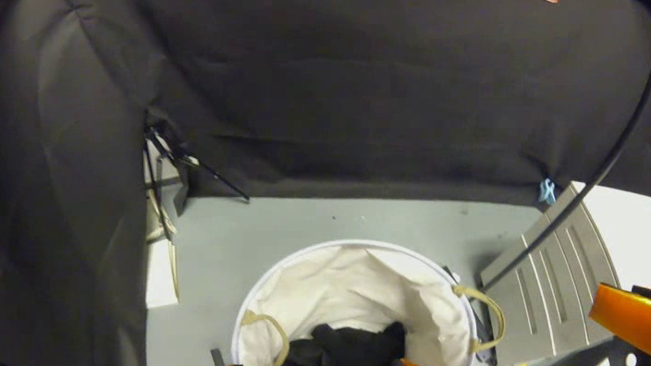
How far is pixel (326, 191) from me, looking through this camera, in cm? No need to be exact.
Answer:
Maybe 120 cm.
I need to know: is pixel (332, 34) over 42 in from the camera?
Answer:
nope
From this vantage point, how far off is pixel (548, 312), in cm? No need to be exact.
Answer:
Somewhere near 51 cm.
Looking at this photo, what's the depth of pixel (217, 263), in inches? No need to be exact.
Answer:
39 in from the camera.
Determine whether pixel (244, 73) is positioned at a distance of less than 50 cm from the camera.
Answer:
nope
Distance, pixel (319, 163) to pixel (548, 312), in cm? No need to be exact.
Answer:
~93 cm
